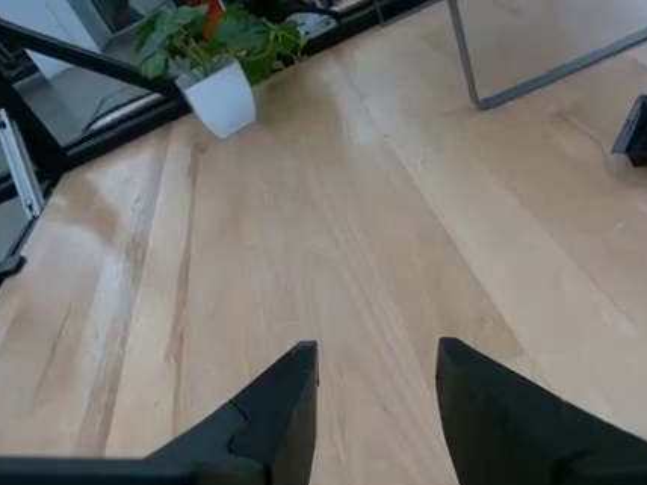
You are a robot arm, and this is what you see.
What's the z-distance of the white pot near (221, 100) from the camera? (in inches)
approx. 21 inches

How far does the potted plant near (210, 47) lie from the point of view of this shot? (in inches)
approx. 20 inches

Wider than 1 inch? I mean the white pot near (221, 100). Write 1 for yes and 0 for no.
1

